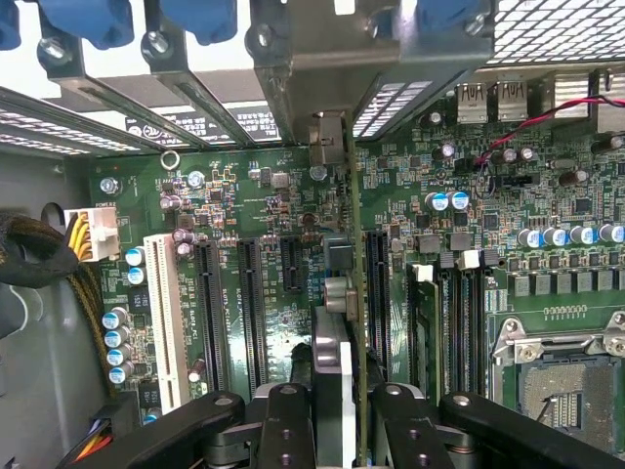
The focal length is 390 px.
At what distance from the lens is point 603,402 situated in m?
0.20

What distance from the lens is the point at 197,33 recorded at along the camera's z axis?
6.8cm

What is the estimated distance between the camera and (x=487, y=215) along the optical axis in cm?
18.7

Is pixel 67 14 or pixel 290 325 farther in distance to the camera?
pixel 290 325

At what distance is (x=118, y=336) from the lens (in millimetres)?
182

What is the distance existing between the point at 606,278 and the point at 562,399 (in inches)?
2.58

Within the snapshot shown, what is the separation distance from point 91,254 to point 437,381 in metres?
0.16

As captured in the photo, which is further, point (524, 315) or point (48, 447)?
point (524, 315)

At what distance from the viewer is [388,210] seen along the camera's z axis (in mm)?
186

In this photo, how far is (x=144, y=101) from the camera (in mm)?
98

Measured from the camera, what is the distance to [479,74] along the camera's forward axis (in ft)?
0.50

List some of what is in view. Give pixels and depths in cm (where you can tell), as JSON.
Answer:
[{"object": "motherboard", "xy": [244, 196], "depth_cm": 18.4}, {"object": "gpu", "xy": [352, 322]}]

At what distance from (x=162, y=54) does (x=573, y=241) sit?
19.7 cm

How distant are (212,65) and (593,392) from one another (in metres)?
0.23

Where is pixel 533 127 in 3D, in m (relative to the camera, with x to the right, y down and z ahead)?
(0.106, -0.053, 0.181)

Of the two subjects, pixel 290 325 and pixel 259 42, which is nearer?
pixel 259 42

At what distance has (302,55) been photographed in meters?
0.07

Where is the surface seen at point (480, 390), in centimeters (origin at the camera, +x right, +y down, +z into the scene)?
(8.6, 7.7, 19.3)
